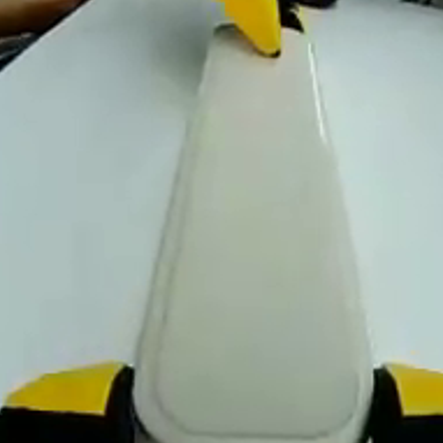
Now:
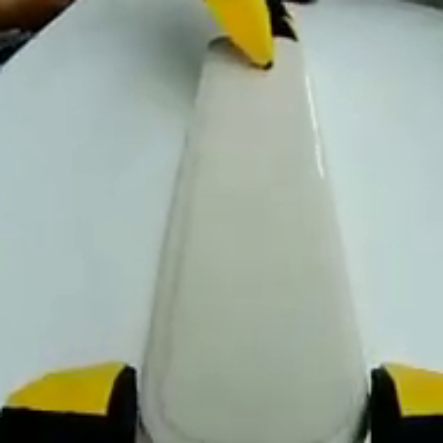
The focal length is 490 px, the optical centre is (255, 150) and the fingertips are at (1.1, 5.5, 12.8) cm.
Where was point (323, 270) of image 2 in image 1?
[327, 269]
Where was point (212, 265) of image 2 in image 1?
[208, 261]
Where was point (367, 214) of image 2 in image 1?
[383, 225]
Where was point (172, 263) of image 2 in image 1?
[169, 259]
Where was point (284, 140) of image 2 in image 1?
[289, 131]
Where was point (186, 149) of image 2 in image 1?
[187, 141]
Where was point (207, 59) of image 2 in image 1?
[212, 45]
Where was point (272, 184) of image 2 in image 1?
[275, 178]
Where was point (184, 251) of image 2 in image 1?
[180, 246]
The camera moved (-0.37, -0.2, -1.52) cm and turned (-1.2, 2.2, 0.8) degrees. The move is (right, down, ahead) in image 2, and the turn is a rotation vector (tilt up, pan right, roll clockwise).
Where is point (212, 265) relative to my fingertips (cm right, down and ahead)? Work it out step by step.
Same point in image 1: (208, 261)
Lens distortion: small
Corrected for the turn = (208, 261) rotated by (1.2, -2.2, -0.8) degrees = (191, 251)
Shift in x = 191 - 212 = -21 px
Pixels from centre = 191 - 255 = -64 px
Depth = (focal length * move right - pixels from centre * move ahead) / shift = (490 * (-0.37) - (-64) * (-1.52)) / (-21) = (-181.3 - 97.28) / (-21) = -278.58 / (-21) = 13.3 cm
Right of the camera = (x - centre x) * depth / focal length = (212 - 255) * 13.3 / 490 = -1.2 cm
Down from the camera = (y - centre y) * depth / focal length = (265 - 150) * 13.3 / 490 = 3.1 cm
From the fingertips = (right, down, depth) - fingertips = (-1.2, 3.1, 13.3) - (1.1, 5.5, 12.8) = (-2.3, -2.4, 0.5) cm
Would the fingertips close on that exact spot? no
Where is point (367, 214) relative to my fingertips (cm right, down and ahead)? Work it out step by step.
Same point in image 1: (383, 225)
Lens distortion: small
Corrected for the turn = (383, 225) rotated by (1.2, -2.2, -0.8) degrees = (364, 212)
Shift in x = 364 - 367 = -3 px, too small to triangulate
Depth ~ 21.8 cm
Right of the camera = (x - centre x) * depth / focal length = (367 - 255) * 21.8 / 490 = 5.0 cm
Down from the camera = (y - centre y) * depth / focal length = (214 - 150) * 21.8 / 490 = 2.8 cm
From the fingertips = (right, down, depth) - fingertips = (5.0, 2.8, 21.8) - (1.1, 5.5, 12.8) = (3.9, -2.7, 9.0) cm
Would the fingertips close on that exact spot? no
